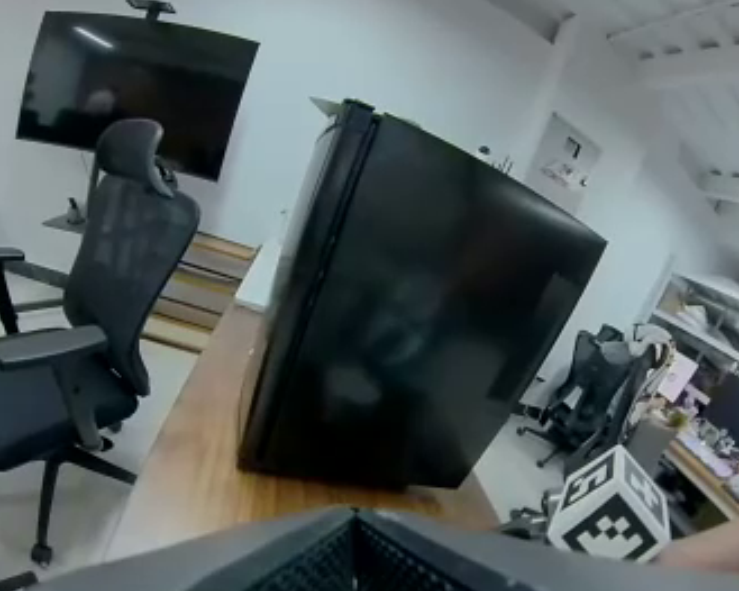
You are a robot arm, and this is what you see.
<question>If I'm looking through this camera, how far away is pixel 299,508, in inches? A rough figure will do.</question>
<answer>About 16in.</answer>
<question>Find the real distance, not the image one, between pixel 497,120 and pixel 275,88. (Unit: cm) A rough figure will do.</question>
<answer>About 134cm.</answer>
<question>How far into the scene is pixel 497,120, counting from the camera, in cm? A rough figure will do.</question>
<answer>About 202cm.</answer>
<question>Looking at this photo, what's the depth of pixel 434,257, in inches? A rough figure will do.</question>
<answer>About 15in.</answer>
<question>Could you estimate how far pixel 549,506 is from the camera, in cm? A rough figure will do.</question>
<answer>About 24cm.</answer>
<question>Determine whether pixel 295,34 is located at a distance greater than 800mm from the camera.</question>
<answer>Yep.</answer>
